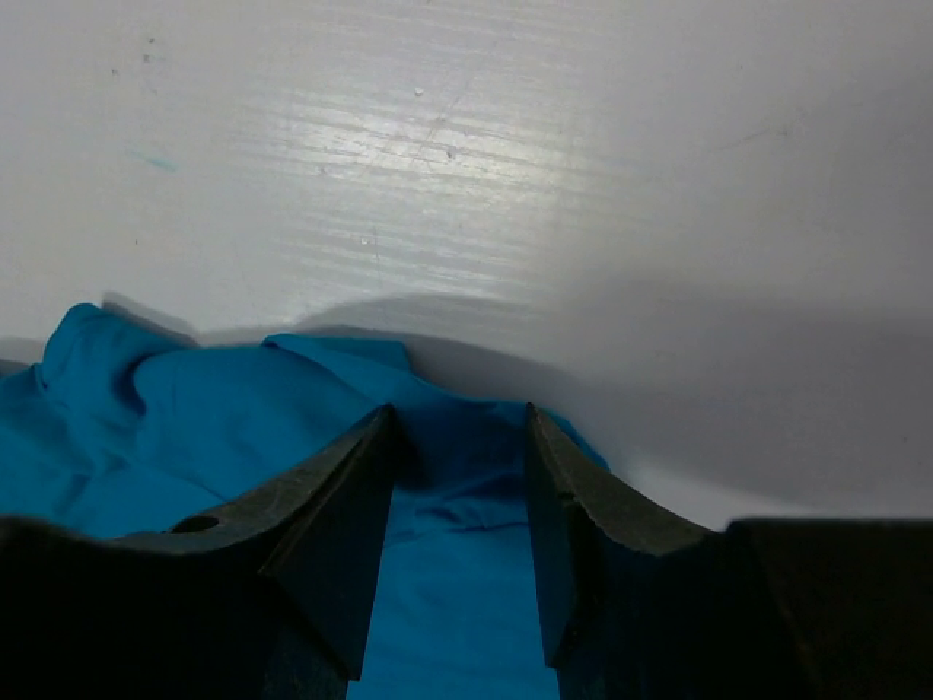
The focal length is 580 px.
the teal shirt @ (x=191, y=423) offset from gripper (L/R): Left 3.6 inches
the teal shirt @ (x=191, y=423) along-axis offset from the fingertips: 0.9 inches
